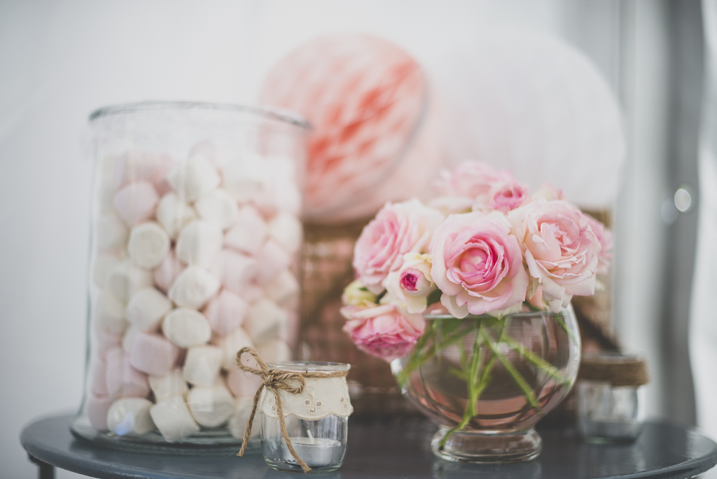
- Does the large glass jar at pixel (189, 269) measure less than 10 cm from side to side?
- No.
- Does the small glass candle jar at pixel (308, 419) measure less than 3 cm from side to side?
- No.
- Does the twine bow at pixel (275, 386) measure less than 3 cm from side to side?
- No.
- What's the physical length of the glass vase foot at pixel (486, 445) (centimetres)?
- 8.1 cm or so.
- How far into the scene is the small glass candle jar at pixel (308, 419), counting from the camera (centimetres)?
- Somewhere near 55.3 cm.
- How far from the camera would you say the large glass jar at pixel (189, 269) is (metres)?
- It's 0.620 m away.
